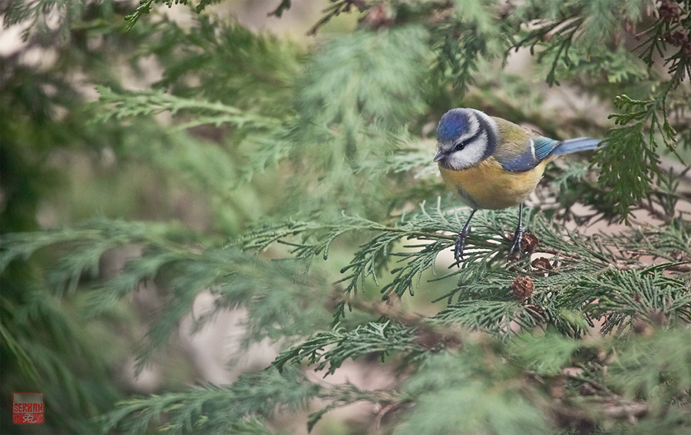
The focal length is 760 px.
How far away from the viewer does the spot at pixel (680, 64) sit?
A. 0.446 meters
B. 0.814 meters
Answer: A
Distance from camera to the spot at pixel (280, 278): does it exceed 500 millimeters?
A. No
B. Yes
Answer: B
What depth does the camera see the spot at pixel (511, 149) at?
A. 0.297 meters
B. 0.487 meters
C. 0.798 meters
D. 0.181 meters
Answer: B
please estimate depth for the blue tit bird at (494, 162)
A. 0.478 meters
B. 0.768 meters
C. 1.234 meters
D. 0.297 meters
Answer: A
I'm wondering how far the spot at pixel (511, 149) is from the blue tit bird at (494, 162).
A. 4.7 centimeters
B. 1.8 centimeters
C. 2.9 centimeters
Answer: B
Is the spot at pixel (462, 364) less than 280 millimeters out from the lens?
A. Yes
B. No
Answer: B
